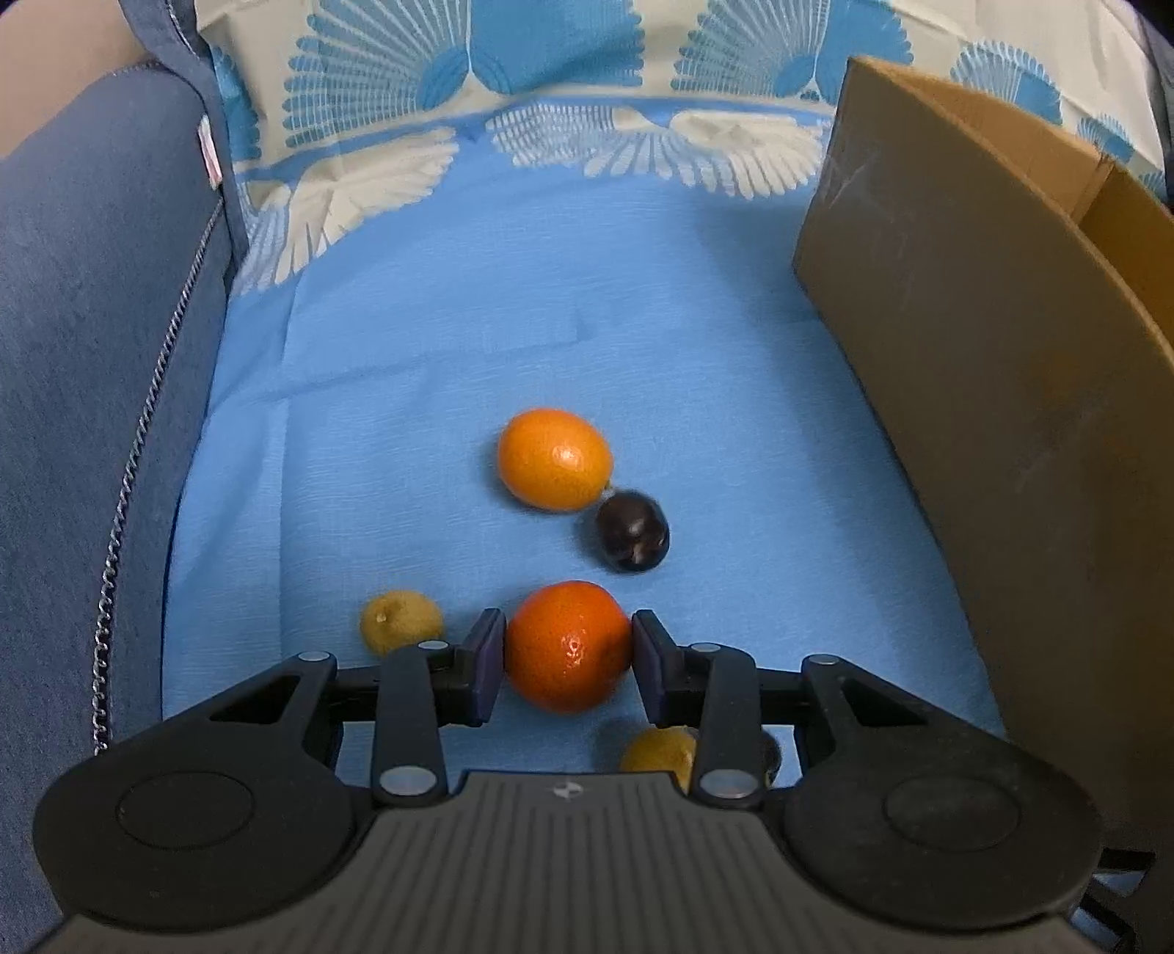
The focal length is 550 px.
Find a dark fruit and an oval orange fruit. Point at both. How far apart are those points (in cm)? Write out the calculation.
Dark fruit: at (629, 521), depth ≈ 17.9 cm
Oval orange fruit: at (569, 641), depth ≈ 13.4 cm
Difference across the image ≈ 3.4 cm
Depth difference = 17.9 − 13.4 = 4.5 cm
Total distance = √(difference across the image² + depth difference²) = √(3.4² + 4.5²) = 5.6 cm
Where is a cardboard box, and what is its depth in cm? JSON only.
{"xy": [988, 269], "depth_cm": 13.8}
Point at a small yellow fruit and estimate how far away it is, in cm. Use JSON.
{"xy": [401, 617], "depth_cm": 16.0}
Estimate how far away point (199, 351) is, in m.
0.241
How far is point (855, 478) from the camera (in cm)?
21.1
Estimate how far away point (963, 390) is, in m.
0.167
